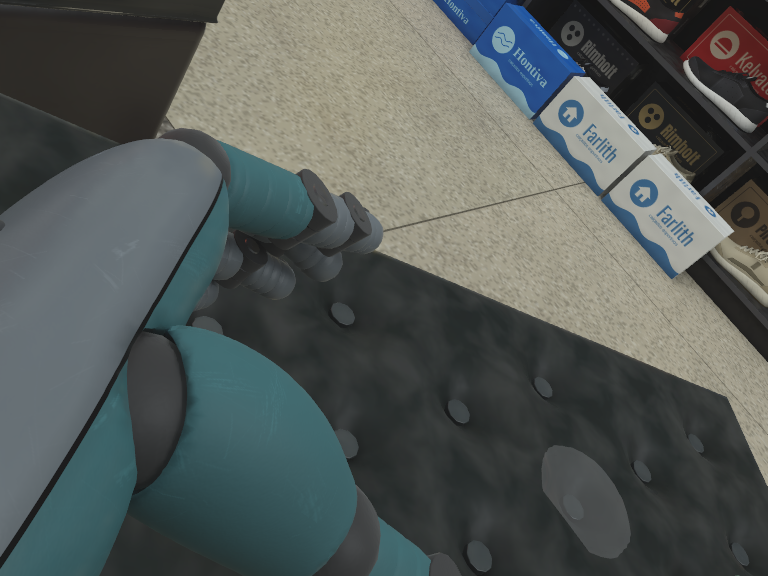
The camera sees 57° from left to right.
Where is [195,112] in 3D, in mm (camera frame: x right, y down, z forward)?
(-364, -339, 1373)

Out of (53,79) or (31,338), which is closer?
(31,338)

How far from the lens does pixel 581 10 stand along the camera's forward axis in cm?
245.9

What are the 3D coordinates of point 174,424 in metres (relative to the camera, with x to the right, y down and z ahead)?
(-0.028, 0.018, 0.095)

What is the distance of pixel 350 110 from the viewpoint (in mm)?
1713

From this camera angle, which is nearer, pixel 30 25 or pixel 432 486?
pixel 432 486

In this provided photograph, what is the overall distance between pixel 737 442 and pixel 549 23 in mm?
2127

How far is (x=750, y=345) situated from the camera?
2.175 metres

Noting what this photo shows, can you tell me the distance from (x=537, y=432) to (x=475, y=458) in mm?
87

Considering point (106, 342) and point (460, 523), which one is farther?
point (460, 523)

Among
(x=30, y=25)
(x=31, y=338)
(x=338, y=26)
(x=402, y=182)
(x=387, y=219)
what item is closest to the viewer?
(x=31, y=338)

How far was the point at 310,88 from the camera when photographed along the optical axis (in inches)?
65.85

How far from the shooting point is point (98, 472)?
0.082 metres

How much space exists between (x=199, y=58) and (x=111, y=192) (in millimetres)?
1503

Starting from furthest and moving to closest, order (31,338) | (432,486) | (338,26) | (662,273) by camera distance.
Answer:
1. (662,273)
2. (338,26)
3. (432,486)
4. (31,338)

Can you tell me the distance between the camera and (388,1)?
7.524ft

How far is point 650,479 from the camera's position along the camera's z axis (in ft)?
2.285

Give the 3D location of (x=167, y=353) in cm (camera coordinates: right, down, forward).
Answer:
(-3.0, 0.9, 9.9)

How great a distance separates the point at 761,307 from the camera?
216.8cm

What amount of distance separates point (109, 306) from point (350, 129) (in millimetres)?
1607

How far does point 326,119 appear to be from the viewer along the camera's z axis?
63.98 inches

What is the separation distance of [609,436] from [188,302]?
63.0 centimetres

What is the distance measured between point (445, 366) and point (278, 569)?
1.659 ft
